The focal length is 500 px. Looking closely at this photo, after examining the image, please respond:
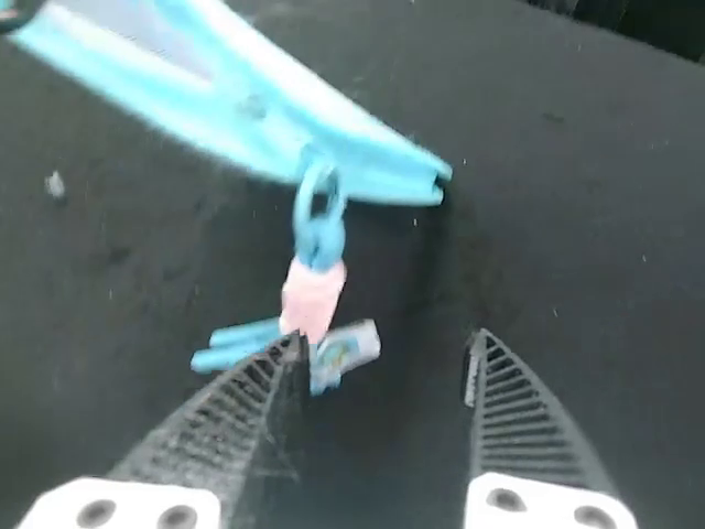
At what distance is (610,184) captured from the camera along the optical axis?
28.2 cm

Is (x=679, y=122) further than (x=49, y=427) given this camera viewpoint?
Yes

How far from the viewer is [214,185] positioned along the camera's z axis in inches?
10.51

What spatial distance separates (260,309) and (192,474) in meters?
0.148

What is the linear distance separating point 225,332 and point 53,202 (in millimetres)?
121

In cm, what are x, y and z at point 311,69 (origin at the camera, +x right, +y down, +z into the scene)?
(-3.3, -12.5, 32.0)

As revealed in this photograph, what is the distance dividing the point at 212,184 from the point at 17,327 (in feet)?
0.366

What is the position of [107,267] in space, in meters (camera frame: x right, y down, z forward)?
(-0.121, 0.001, 0.237)

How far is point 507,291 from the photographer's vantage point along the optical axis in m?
0.243

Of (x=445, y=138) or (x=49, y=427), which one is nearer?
(x=49, y=427)

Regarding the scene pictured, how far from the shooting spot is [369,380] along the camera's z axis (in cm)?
21.6

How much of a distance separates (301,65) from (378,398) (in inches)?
8.68

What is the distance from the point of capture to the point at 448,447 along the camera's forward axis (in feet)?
0.668

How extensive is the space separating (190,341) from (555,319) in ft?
0.554

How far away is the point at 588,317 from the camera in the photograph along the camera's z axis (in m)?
0.237

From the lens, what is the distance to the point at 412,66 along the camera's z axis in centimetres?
32.8

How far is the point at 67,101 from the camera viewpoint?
0.295 m

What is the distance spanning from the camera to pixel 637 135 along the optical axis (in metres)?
0.304

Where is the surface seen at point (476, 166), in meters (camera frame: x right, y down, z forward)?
(0.065, -0.056, 0.284)

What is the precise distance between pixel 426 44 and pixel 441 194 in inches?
5.27
